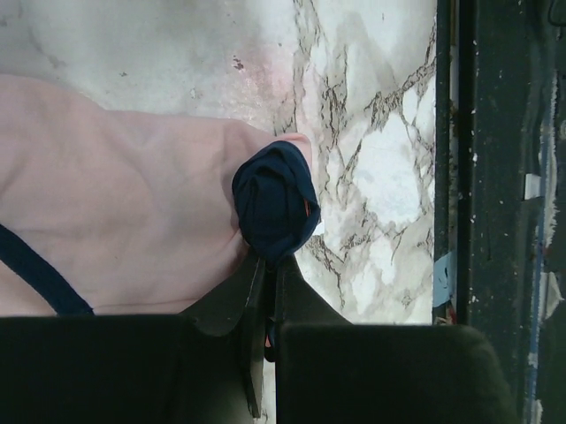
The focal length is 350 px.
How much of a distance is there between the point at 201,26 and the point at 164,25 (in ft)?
0.045

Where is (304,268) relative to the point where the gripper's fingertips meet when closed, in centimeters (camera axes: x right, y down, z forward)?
(1.6, 0.6, 1.8)

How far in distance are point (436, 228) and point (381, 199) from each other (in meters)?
0.052

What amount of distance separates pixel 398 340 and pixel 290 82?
140 mm

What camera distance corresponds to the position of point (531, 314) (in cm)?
23.6

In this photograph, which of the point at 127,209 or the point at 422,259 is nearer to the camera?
the point at 127,209

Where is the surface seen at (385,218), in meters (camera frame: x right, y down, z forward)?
(0.052, 0.001, 0.182)

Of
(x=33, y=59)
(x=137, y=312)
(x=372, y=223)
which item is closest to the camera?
(x=33, y=59)

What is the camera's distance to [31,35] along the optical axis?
11.7 cm

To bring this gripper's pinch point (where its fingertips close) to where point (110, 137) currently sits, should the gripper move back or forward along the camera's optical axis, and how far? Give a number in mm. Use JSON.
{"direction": "back", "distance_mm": 20}

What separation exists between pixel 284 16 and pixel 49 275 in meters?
0.140

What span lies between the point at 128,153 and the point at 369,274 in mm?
128

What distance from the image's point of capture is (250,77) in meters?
0.146

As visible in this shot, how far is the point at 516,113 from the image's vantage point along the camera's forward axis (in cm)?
20.8

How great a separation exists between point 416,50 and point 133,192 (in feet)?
0.500

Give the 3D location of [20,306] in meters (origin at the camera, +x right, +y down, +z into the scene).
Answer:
(-0.096, 0.033, 0.124)

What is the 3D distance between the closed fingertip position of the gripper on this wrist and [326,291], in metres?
0.042

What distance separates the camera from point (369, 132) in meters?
0.171

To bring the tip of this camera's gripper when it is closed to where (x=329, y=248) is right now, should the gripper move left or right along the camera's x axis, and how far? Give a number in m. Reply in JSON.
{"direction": "right", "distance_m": 0.028}

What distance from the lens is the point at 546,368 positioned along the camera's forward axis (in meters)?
0.249

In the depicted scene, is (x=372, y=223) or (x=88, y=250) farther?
(x=372, y=223)

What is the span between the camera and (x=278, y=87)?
5.96 inches

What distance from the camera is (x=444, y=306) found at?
8.93 inches

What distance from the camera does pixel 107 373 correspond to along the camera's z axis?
0.101 feet

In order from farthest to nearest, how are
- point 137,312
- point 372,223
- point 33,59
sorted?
point 372,223
point 137,312
point 33,59

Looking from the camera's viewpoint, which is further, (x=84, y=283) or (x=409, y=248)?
(x=409, y=248)

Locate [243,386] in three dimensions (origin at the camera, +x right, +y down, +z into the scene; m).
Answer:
(-0.008, 0.034, 0.068)
